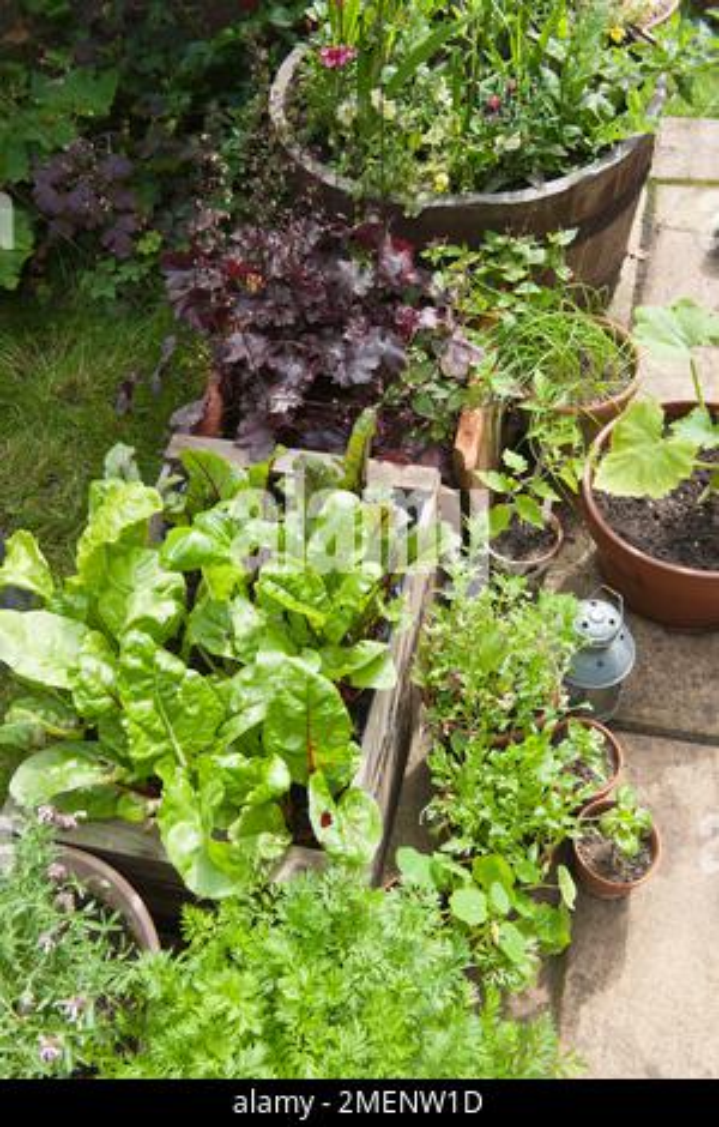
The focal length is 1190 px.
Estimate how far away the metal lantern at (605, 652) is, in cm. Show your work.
Edges: (614, 590), (592, 714)
Actual size ≈ 28.0 cm
Size in the image = √((614 − 592)² + (714 − 590)²) = 126 px
Distance = focal length × actual size ÷ size in the image = 1190 × 28.0 ÷ 126 = 264.4 cm
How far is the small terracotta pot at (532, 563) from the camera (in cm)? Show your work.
Edges: (495, 568), (562, 528)
Actual size ≈ 19.4 cm
Size in the image = √((562 − 495)² + (568 − 528)²) = 78 px
Distance = focal length × actual size ÷ size in the image = 1190 × 19.4 ÷ 78 = 296.0 cm
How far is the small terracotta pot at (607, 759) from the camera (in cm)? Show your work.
Edges: (568, 714), (603, 800)
Actual size ≈ 20.8 cm
Size in the image = √((603 − 568)² + (800 − 714)²) = 93 px
Distance = focal length × actual size ÷ size in the image = 1190 × 20.8 ÷ 93 = 266.2 cm
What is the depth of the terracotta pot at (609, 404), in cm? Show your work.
Edges: (628, 331), (584, 438)
Actual size ≈ 29.7 cm
Size in the image = √((628 − 584)² + (438 − 331)²) = 116 px
Distance = focal length × actual size ÷ size in the image = 1190 × 29.7 ÷ 116 = 304.7 cm
